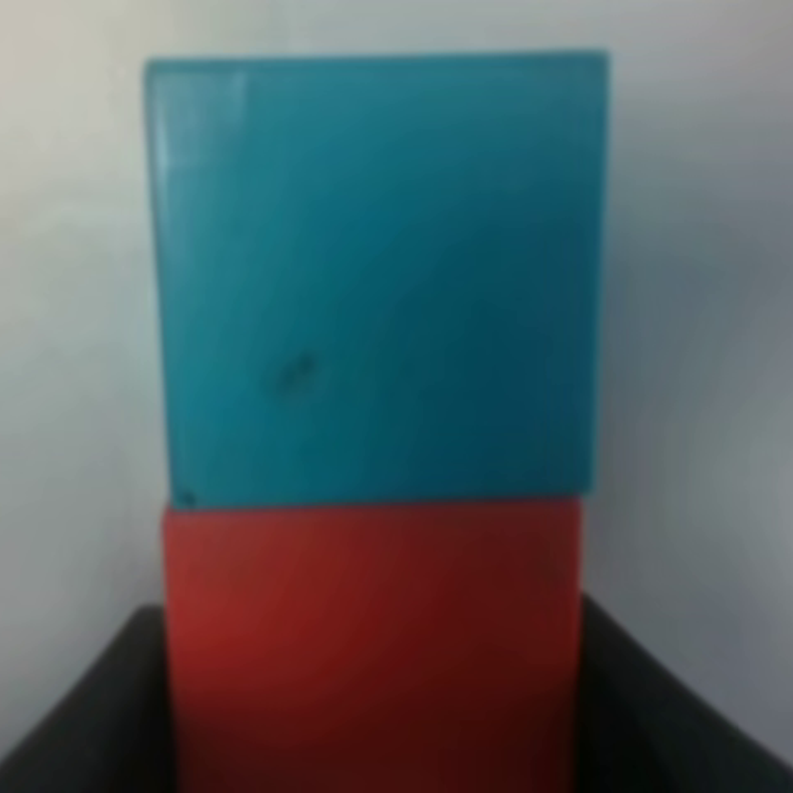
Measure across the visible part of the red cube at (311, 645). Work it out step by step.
Physical span ≈ 4.0 cm
Edge pixels: (167, 645), (579, 645)
Span in the image = 579 − 167 = 412 px
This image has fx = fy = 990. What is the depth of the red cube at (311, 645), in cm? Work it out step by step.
Distance from the camera = focal length × physical span ÷ span in the image = 990 × 4.0 ÷ 412 = 9.6 cm
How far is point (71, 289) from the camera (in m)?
0.128
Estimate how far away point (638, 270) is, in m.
0.136
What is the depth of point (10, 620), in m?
0.138
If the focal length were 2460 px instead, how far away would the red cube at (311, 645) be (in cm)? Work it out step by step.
Distance from the camera = focal length × physical span ÷ span in the image = 2460 × 4.0 ÷ 412 = 23.9 cm
